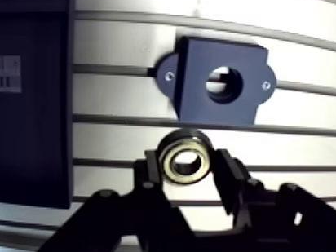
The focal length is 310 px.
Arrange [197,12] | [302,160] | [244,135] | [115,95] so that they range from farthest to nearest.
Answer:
[302,160]
[244,135]
[115,95]
[197,12]

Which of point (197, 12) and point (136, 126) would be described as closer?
point (197, 12)

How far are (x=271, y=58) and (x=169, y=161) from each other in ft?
0.587

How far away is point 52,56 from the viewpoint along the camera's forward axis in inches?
10.26

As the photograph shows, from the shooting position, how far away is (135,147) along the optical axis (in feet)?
1.039

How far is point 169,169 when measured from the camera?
0.176 metres

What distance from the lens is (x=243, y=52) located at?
0.858 feet

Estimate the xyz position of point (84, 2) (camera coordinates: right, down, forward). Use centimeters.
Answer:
(-7.1, -10.9, 25.0)

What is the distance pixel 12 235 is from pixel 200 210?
0.243 m

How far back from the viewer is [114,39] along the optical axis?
268 millimetres

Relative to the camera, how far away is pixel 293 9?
10.80 inches

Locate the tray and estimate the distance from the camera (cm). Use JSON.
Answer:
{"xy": [8, 97], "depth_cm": 27.0}

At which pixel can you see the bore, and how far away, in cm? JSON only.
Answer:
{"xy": [224, 83], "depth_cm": 29.7}

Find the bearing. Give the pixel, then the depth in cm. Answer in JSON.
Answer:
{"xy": [189, 156], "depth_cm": 18.3}

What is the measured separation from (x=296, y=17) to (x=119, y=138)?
21.6cm

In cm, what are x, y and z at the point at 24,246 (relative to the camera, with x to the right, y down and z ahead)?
(-18.2, 15.6, 35.0)

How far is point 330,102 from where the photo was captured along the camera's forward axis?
32.3 cm

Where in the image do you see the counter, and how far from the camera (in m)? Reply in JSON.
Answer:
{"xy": [326, 142], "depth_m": 0.345}

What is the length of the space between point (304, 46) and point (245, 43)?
0.075 metres

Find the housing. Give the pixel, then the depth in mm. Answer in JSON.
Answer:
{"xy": [191, 76], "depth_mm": 266}

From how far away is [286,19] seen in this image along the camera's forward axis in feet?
0.911

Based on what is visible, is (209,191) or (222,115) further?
(209,191)
